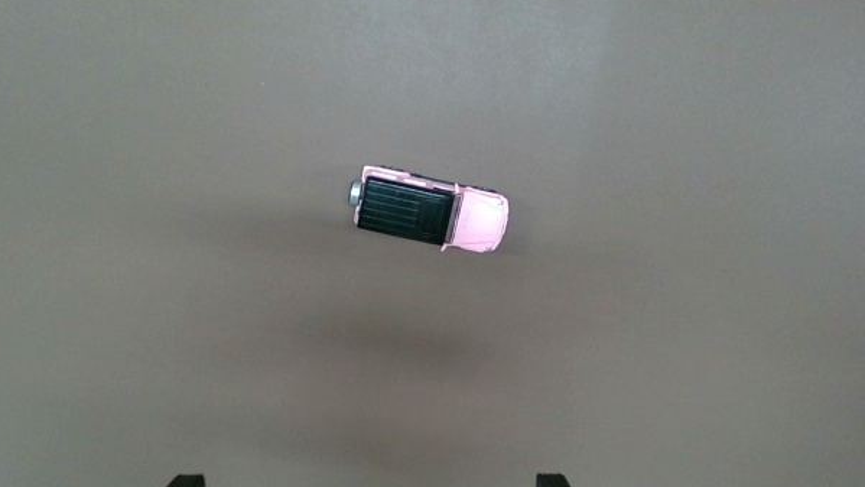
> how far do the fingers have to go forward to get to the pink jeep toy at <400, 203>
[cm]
28.0
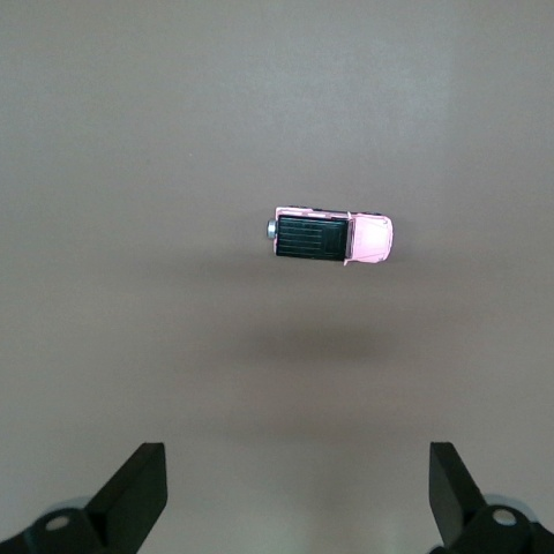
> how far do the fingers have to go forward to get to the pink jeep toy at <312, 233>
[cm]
29.1
